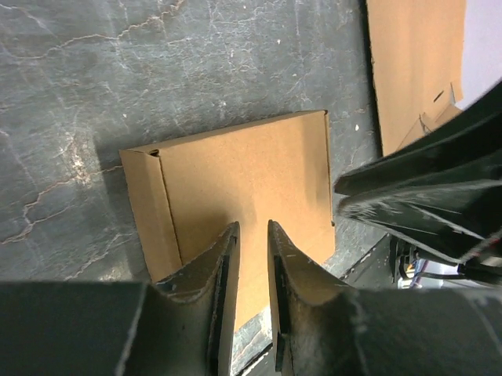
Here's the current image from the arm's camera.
how much further does the gripper need to advance to be level with the cardboard box at (255, 172)
Roughly is fine. Spell it out.
three centimetres
